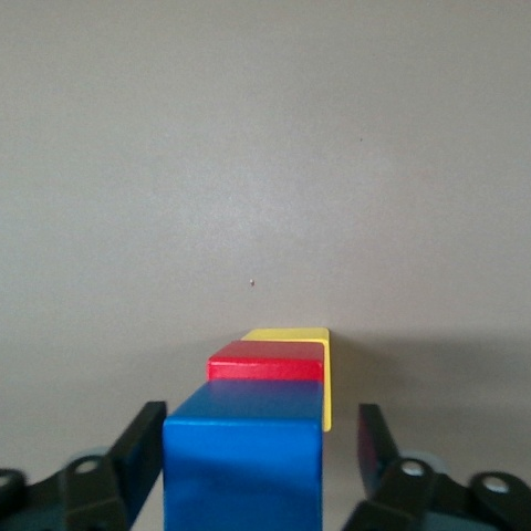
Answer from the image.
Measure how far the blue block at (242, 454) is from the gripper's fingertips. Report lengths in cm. About 3.7 cm.
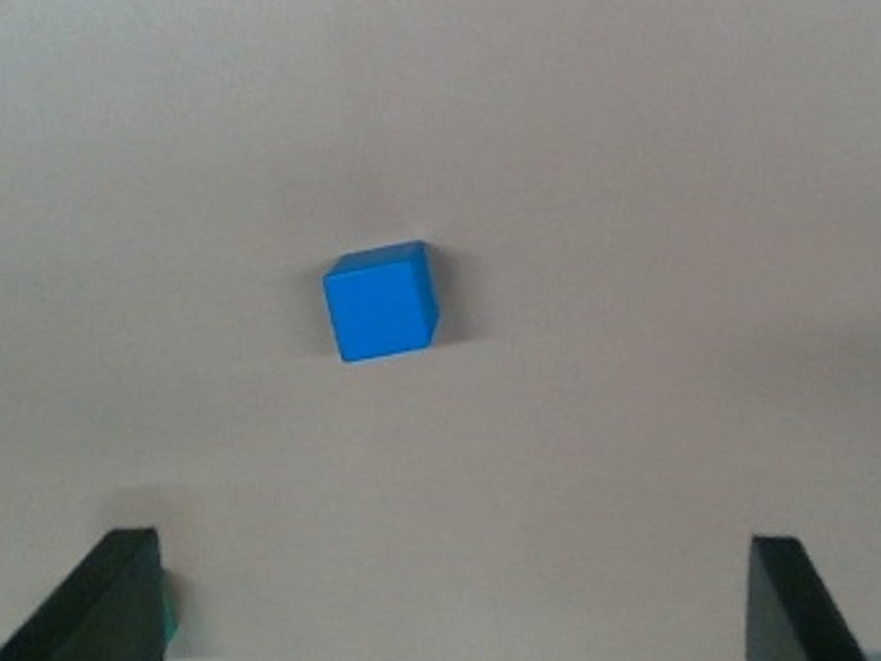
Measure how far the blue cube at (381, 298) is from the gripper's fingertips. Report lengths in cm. About 36.9 cm.
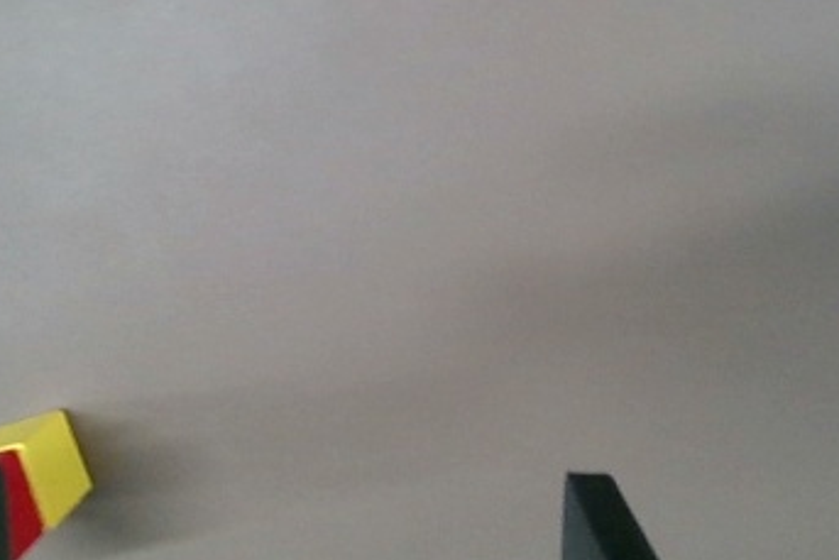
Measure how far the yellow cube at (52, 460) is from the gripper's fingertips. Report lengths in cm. About 39.2 cm.
